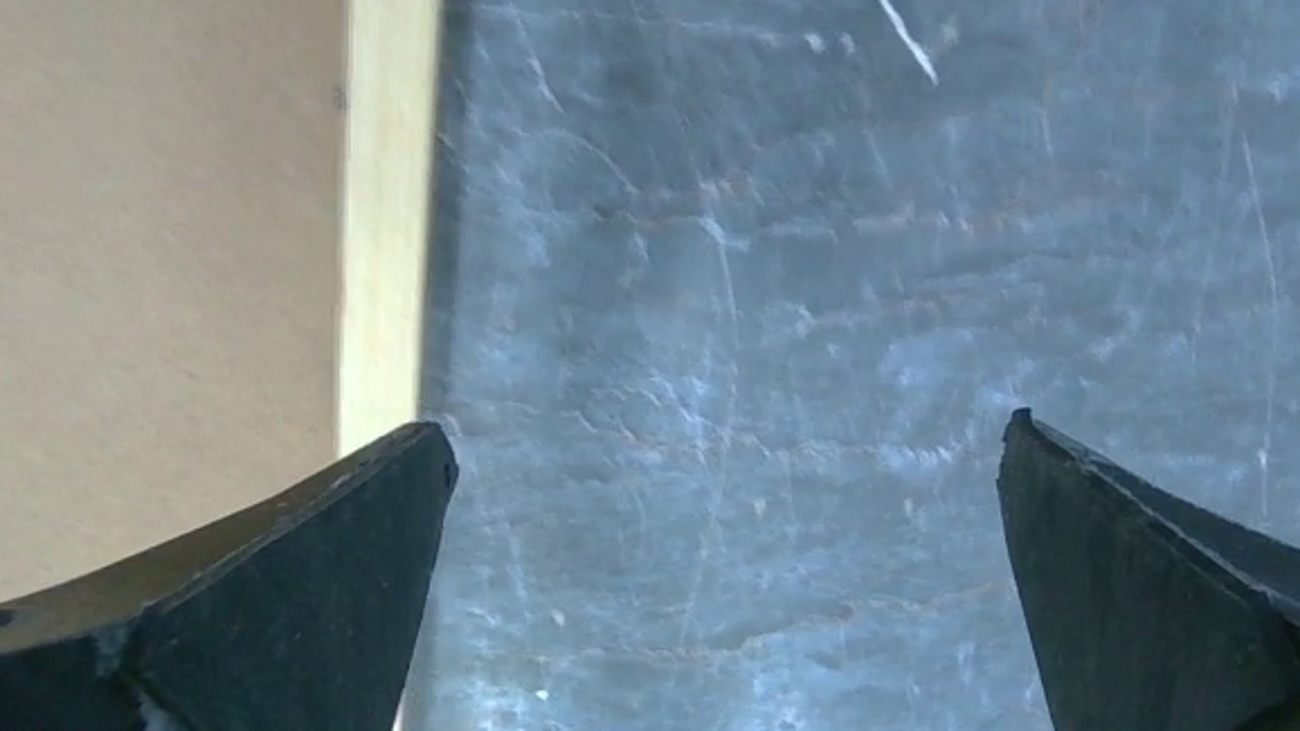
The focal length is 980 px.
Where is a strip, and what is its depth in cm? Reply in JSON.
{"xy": [390, 127], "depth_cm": 18.8}
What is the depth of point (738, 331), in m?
0.224
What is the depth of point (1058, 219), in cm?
23.0
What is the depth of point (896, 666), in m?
0.272
